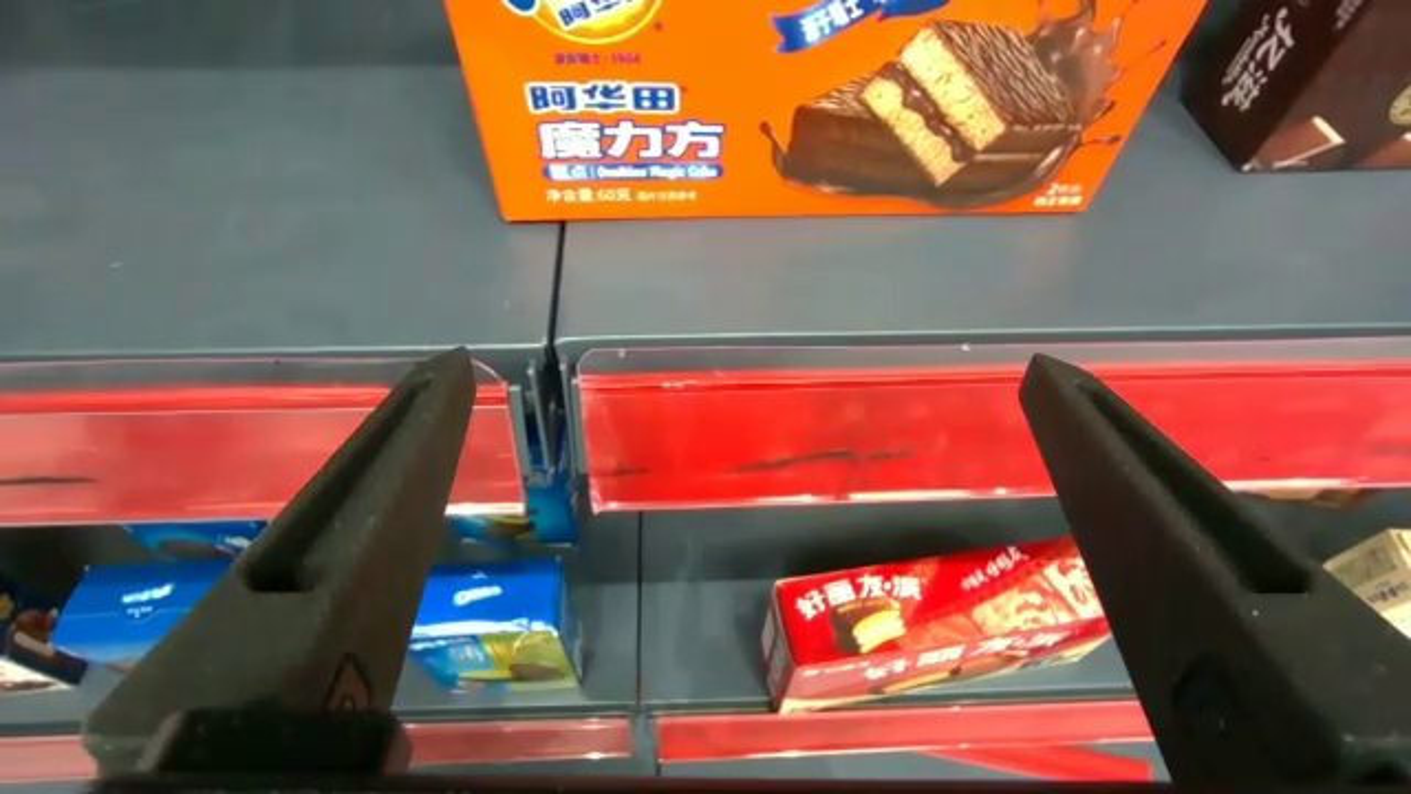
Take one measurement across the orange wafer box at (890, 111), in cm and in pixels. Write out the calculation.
Actual size ~ 17.6 cm
Edge pixels: (475, 111), (1143, 111)
Size in the image = 1143 - 475 = 668 px
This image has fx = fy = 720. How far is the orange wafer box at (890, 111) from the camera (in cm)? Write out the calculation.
Depth = focal length * actual size / size in the image = 720 * 17.6 / 668 = 19.0 cm
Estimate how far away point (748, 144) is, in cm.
19.6
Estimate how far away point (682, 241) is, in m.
0.21
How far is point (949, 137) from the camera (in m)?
0.20
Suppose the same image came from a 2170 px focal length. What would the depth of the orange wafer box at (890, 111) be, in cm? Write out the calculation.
Depth = focal length * actual size / size in the image = 2170 * 17.6 / 668 = 57.2 cm
